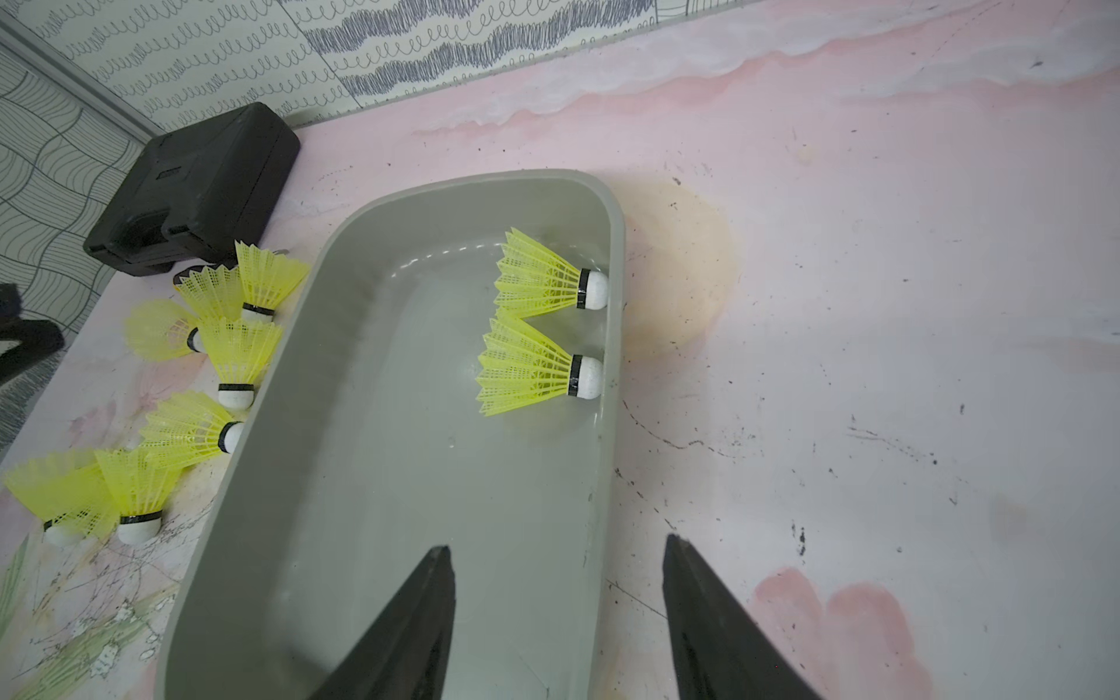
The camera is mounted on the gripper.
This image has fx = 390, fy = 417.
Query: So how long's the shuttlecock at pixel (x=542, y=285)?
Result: 2.7 inches
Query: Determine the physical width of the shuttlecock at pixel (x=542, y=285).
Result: 1.7 inches
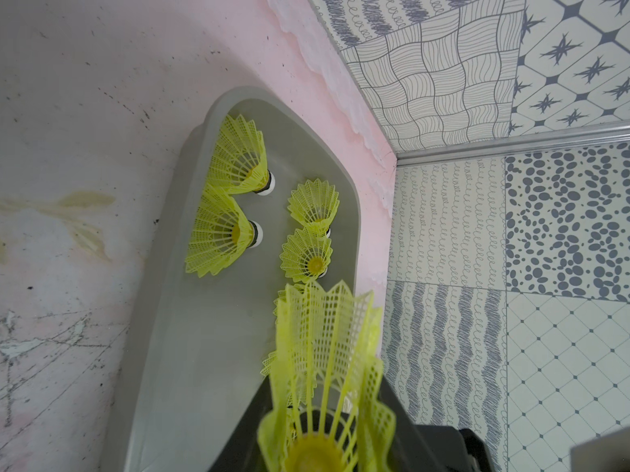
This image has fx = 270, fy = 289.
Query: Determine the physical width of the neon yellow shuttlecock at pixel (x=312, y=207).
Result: 2.4 inches
